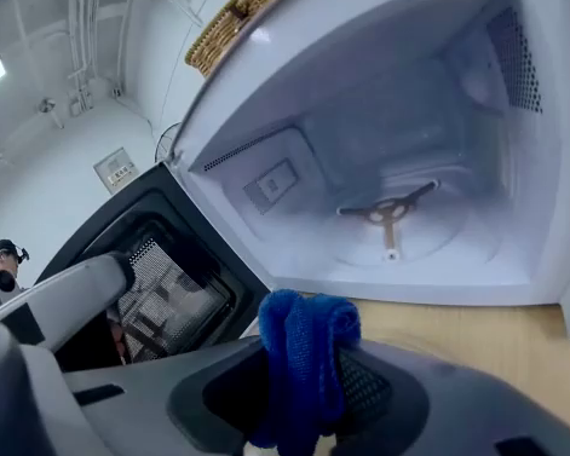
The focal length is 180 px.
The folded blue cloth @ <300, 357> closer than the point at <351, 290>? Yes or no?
Yes.
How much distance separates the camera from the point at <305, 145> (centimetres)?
Roughly 37.2 centimetres.
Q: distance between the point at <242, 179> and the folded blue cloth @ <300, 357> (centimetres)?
Roughly 24.7 centimetres.
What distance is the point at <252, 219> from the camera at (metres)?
Roughly 0.277 metres.
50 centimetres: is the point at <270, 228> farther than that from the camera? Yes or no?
No.
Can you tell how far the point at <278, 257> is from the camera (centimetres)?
Roughly 26.8 centimetres.
